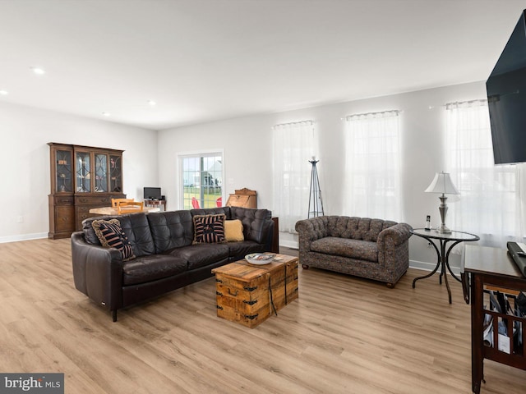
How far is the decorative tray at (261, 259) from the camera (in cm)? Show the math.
Endpoints: (244, 258), (274, 258)
Actual span ≈ 31.0 cm
Apparent span = 274 − 244 = 30 px
Focal length ≈ 280 px
Distance = focal length × actual span / apparent span = 280 × 31.0 / 30 = 289.3 cm
